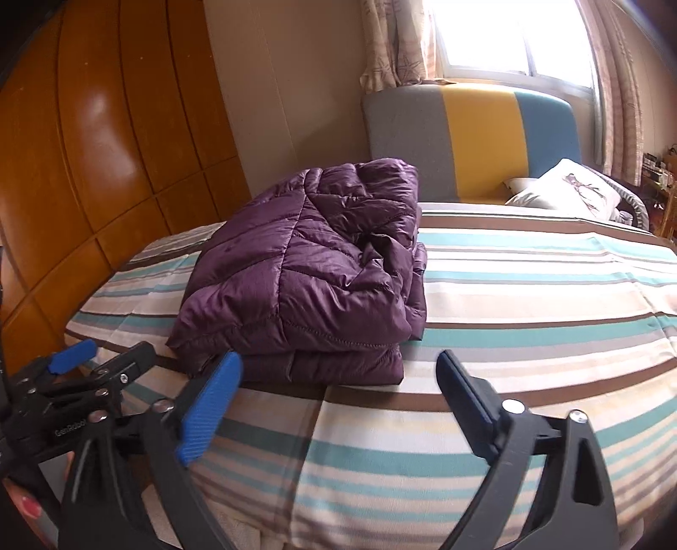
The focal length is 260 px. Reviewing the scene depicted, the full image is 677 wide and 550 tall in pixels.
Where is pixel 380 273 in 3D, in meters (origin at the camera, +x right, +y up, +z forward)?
(0.030, 0.006, 0.188)

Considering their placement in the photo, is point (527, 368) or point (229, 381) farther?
point (527, 368)

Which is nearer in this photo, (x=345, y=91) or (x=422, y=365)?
(x=422, y=365)

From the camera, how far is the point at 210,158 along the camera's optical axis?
1324mm

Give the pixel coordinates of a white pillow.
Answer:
(567,188)

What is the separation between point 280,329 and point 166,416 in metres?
0.117

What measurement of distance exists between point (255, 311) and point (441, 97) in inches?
48.50

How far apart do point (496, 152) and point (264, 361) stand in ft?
4.108

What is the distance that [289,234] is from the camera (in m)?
0.241

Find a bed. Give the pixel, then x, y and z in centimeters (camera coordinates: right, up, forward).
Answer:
[528, 305], at (21.5, -2.7, 23.7)

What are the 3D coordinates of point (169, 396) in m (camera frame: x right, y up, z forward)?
(-0.201, -0.136, 0.238)

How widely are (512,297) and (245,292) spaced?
0.922 ft

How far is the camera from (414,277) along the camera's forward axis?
0.804 ft

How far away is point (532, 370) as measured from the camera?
0.175 meters

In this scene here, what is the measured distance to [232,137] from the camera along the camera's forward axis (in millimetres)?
1494

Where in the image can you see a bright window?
(499, 38)

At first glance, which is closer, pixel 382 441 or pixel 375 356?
pixel 382 441

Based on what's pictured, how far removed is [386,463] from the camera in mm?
145

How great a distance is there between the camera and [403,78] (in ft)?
3.236

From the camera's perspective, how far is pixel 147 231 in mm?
961
